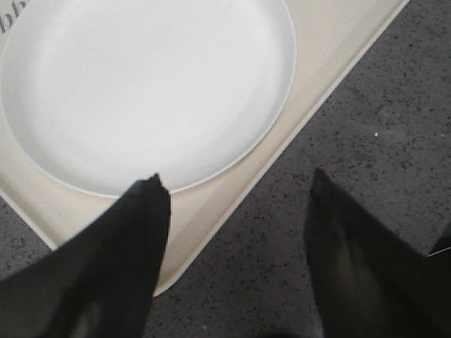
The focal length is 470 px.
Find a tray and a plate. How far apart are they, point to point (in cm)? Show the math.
Tray: at (339, 16), depth: about 31.3 cm
Plate: at (150, 60), depth: about 31.0 cm
Gap across the image: about 12.9 cm
Depth gap = 31.3 - 31.0 = 0.3 cm
Distance = sqrt(gap across the image^2 + depth gap^2) = sqrt(12.9^2 + 0.3^2) = 12.9 cm
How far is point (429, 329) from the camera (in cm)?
6.4
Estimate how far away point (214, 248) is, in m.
0.26
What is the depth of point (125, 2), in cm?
33.2
